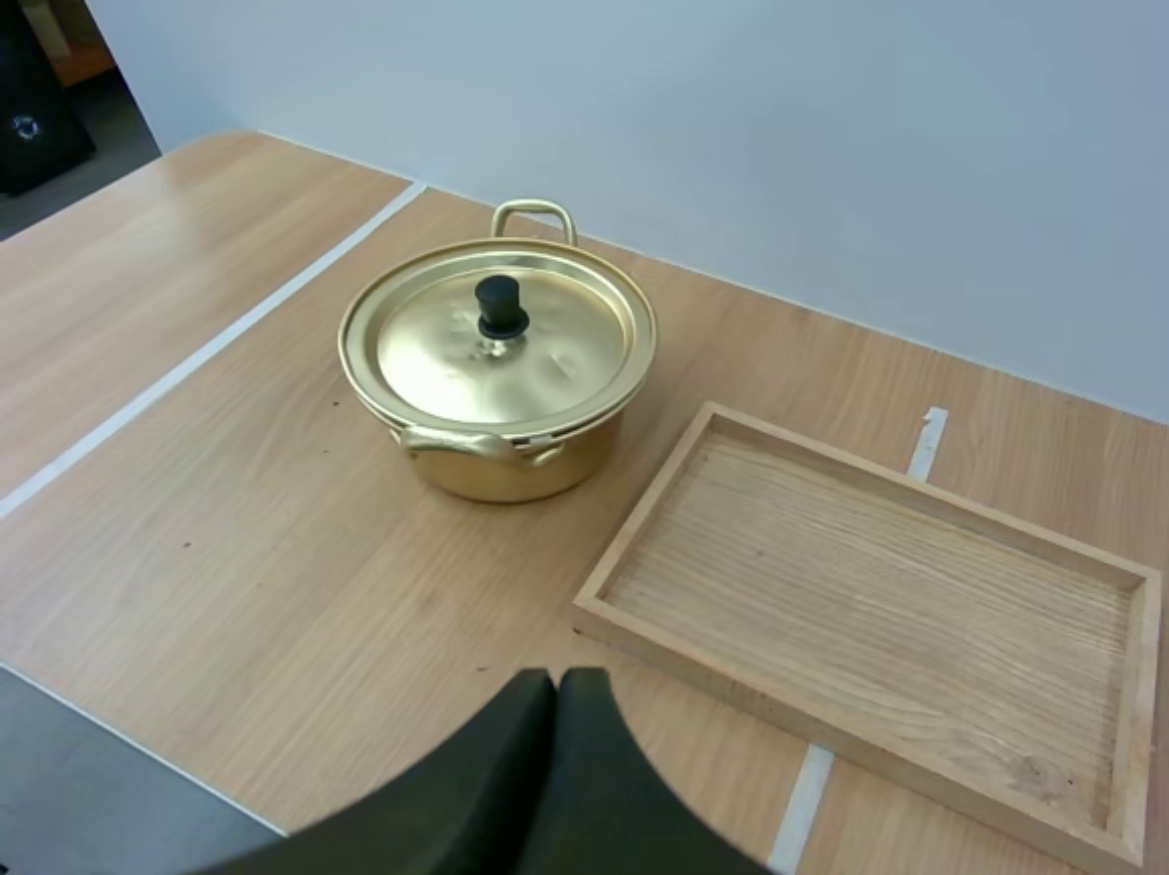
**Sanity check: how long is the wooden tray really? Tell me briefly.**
My estimate is 259 mm.

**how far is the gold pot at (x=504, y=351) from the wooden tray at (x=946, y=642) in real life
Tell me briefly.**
I'd say 270 mm.

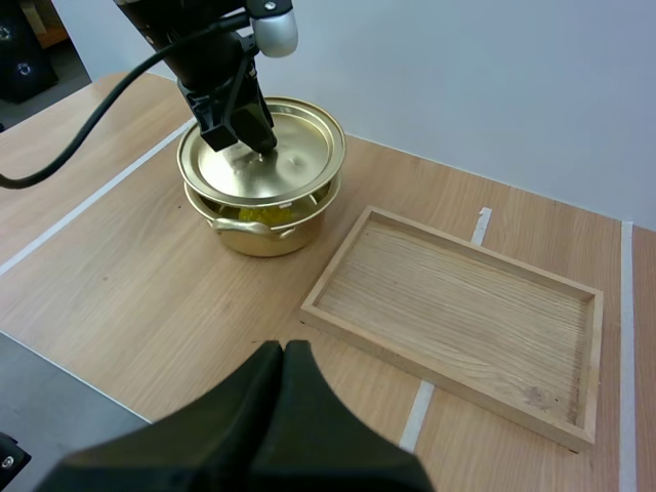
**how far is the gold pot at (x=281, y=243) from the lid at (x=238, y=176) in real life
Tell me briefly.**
I'd say 80 mm.

